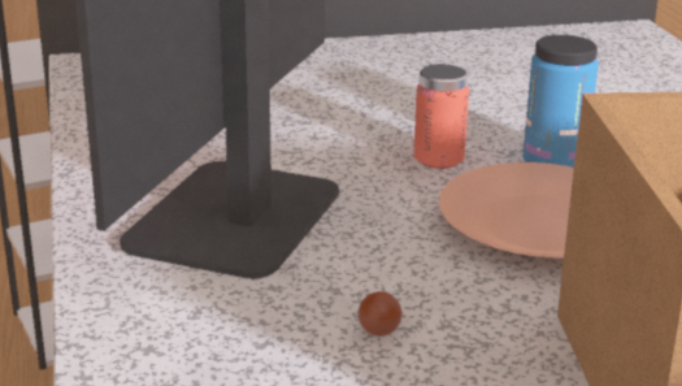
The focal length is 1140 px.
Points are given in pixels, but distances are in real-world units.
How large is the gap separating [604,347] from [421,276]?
0.808 feet

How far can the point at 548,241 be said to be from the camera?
1170 mm

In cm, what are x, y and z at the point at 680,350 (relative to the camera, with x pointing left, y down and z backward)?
(-22.6, 10.5, -75.7)

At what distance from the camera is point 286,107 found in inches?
58.78

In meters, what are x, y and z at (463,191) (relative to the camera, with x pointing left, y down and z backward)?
(-0.133, -0.001, -1.243)

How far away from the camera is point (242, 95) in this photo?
1.114 metres

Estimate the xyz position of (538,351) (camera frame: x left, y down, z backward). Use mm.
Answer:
(-173, 139, -998)

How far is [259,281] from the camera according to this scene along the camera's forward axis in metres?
1.099

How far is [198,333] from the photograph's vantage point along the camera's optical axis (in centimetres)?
101.8

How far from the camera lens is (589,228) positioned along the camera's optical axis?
3.092 feet

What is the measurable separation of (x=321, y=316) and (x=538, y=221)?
0.291 metres

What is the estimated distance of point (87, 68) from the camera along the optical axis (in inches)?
34.79

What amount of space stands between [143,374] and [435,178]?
472 millimetres

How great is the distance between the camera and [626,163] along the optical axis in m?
0.843

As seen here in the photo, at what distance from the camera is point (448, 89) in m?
1.283
